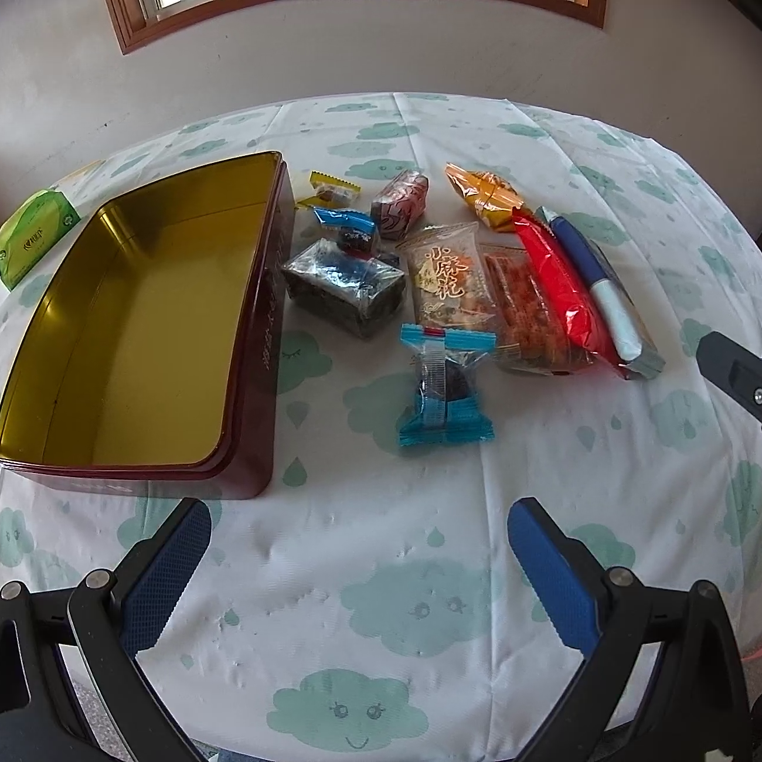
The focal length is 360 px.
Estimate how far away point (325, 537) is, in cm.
15.2
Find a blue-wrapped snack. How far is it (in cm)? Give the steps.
Position in the image: (448, 416)
Opposite edges: (446, 443), (448, 329)
Size in the image = √((448 − 446)² + (443 − 329)²) = 114 px
Actual size ≈ 5.3 cm
Depth = focal length × actual size / size in the image = 360 × 5.3 / 114 = 16.7 cm
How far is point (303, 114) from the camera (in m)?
0.374
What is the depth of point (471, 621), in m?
0.129
